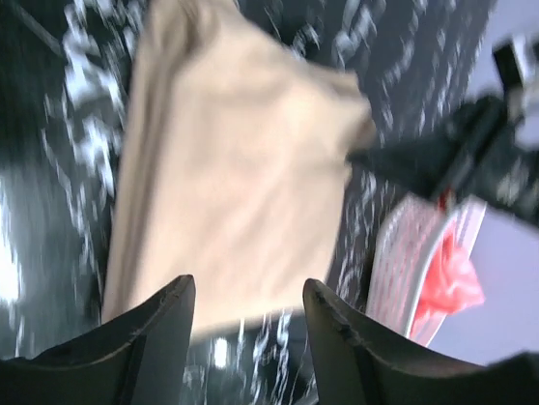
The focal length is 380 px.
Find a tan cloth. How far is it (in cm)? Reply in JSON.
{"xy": [242, 132], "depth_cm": 24.0}
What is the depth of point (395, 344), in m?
0.081
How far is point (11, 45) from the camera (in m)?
0.161
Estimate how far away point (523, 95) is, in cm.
29.6
